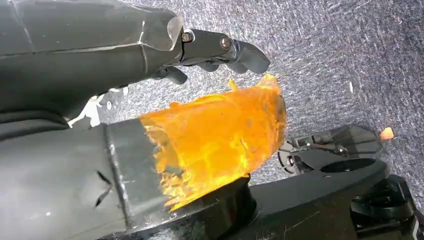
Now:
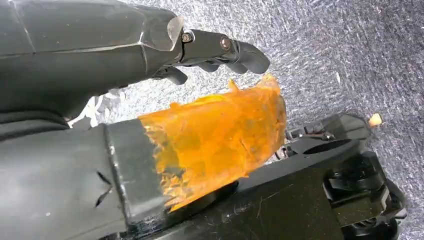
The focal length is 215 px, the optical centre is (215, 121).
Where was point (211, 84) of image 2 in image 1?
[218, 85]
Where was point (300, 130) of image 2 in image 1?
[307, 138]
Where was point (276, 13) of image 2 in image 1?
[290, 16]
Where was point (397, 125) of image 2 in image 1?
[410, 141]
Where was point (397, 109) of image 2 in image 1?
[411, 125]
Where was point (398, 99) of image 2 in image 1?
[413, 114]
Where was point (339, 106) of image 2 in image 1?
[350, 117]
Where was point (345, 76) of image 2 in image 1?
[358, 87]
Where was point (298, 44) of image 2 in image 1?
[312, 50]
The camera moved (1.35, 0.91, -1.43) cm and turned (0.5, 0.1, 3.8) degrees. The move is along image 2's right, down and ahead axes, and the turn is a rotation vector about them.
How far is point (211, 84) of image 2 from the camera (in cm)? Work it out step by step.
Same point in image 1: (218, 85)
Lens distortion: small
Corrected for the turn = (218, 85) rotated by (-0.5, -0.1, -3.8) degrees = (215, 87)
Shift in x = 215 - 211 = 4 px, too small to triangulate
Estimated depth ≈ 67.7 cm
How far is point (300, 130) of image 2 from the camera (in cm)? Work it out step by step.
Same point in image 1: (307, 138)
Lens distortion: small
Corrected for the turn = (307, 138) rotated by (-0.5, -0.1, -3.8) degrees = (308, 134)
Shift in x = 308 - 300 = 8 px, too small to triangulate
Estimated depth ≈ 52.8 cm
